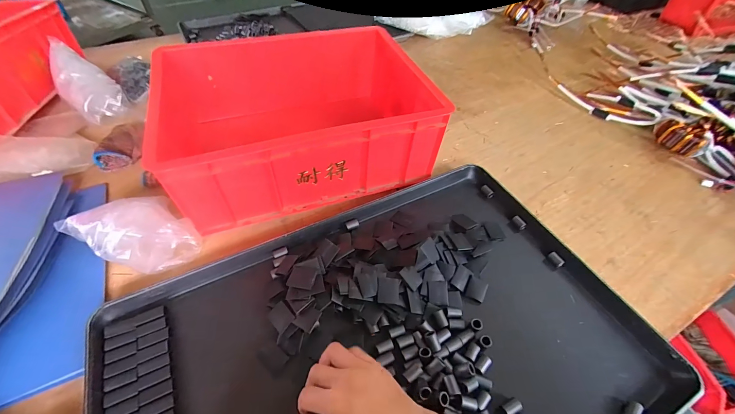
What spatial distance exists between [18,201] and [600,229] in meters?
0.898

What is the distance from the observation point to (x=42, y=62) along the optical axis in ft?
2.144

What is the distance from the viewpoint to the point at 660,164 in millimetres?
609

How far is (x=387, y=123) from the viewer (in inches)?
16.88

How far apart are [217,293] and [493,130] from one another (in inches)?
23.39

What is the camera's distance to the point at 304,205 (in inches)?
19.57

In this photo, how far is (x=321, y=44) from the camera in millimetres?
633

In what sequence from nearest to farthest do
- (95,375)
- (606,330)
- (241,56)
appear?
(95,375)
(606,330)
(241,56)

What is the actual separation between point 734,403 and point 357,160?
1183 mm

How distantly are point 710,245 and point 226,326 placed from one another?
728mm

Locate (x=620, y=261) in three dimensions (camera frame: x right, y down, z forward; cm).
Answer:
(37.7, 8.1, 47.0)

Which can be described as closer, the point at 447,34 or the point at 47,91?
the point at 47,91

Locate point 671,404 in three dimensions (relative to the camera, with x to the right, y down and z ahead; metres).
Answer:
(0.335, 0.218, 0.348)

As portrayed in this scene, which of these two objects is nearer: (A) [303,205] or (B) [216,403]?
(B) [216,403]

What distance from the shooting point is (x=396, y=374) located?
1.149ft

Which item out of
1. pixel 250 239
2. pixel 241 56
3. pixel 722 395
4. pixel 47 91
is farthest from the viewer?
pixel 722 395

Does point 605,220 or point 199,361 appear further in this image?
point 605,220

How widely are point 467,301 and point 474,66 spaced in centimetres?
67.8

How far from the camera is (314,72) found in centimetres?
66.8

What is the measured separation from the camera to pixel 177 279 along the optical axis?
41.4 cm

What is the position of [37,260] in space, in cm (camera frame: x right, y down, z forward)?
(-43.6, 7.1, 41.6)

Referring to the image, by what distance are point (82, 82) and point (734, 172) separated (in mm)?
1227

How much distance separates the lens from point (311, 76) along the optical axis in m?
0.671
